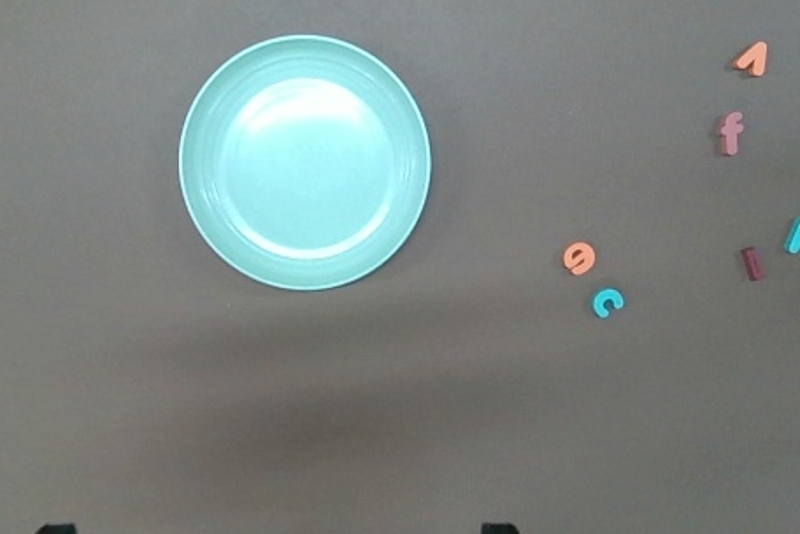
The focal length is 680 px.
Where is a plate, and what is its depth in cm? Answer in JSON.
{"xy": [306, 164], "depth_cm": 55.1}
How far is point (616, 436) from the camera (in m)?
0.592
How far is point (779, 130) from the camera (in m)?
0.544
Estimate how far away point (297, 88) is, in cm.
54.0
